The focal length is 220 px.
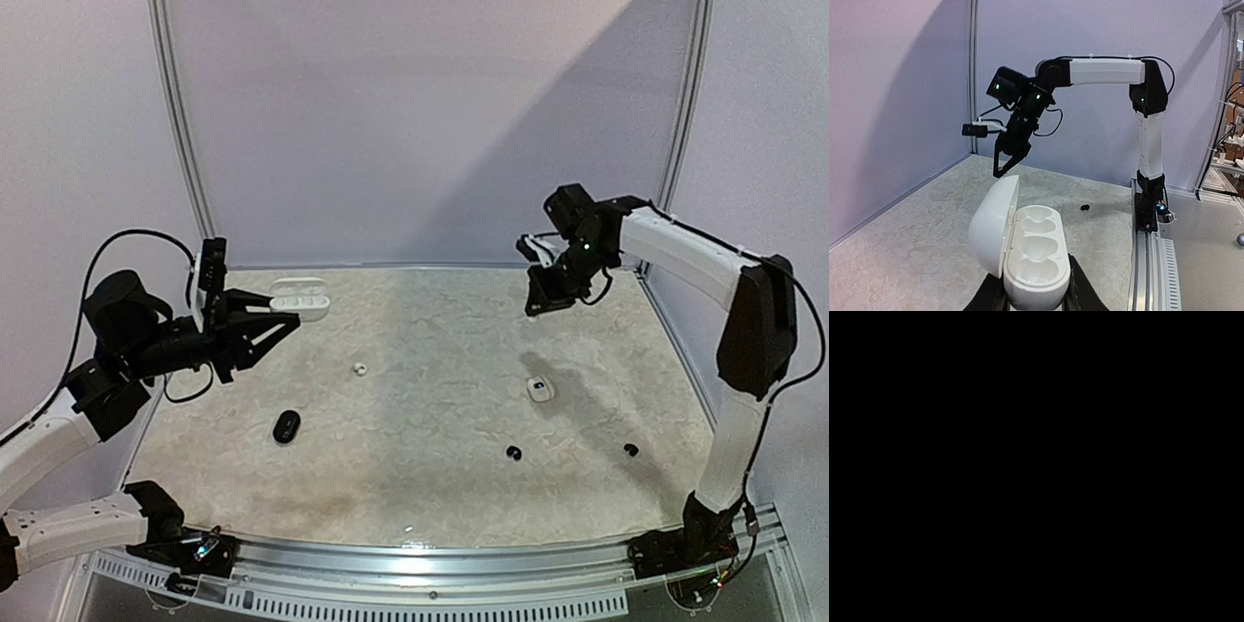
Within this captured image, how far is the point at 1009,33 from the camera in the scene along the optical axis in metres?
0.807

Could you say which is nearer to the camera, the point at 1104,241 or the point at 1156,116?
the point at 1156,116

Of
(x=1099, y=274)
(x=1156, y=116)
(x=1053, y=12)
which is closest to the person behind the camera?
(x=1099, y=274)

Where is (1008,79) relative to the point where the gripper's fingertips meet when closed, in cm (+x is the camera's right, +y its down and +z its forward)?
(-5.3, -19.7, 32.8)

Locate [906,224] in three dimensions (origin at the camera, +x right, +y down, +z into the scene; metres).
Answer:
(-0.365, 0.205, 0.533)

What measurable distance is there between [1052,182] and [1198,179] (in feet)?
1.967

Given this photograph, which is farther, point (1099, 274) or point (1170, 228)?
point (1170, 228)

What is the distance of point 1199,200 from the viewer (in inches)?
27.00

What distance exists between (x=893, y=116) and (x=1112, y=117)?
0.760 metres

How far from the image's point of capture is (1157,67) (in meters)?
0.414

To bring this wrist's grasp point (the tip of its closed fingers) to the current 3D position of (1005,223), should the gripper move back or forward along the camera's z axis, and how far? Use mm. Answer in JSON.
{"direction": "back", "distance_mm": 18}

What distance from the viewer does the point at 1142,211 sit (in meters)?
0.612

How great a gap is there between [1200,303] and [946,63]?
1.084 meters

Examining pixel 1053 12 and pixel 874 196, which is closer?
pixel 874 196

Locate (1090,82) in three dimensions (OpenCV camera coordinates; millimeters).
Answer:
(117, -145, 435)

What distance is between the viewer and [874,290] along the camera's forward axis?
0.321 metres

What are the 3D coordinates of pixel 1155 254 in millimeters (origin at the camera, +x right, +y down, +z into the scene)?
(313, 266, 471)

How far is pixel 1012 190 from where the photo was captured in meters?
0.096

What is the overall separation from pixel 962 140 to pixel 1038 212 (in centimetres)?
93.2

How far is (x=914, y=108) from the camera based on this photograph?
0.669 m

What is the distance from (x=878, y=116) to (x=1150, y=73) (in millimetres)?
731

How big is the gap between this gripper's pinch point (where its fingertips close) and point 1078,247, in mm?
470

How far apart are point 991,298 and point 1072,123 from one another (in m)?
0.816

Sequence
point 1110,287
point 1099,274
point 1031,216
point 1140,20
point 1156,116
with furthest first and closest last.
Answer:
point 1140,20 > point 1156,116 > point 1099,274 > point 1110,287 > point 1031,216

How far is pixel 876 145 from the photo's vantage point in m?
0.546

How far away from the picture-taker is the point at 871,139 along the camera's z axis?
0.524 m

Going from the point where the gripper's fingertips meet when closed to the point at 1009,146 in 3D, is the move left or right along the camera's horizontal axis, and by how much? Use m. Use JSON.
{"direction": "left", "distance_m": 0.050}
